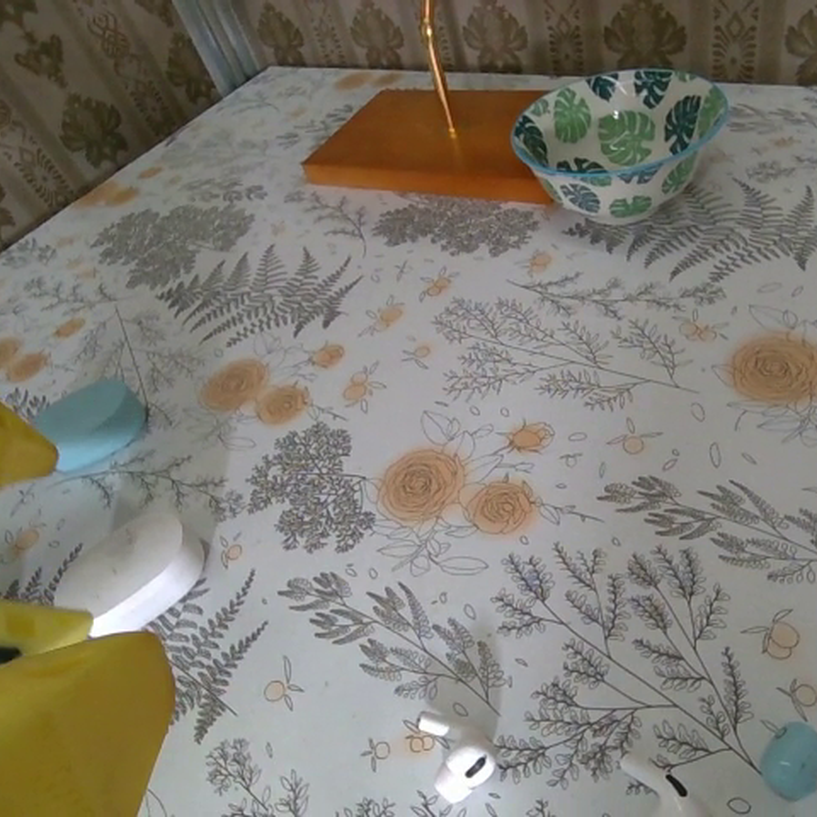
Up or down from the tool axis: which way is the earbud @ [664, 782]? down
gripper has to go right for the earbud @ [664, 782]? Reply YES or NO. YES
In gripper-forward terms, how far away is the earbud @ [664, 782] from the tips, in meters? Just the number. 0.061
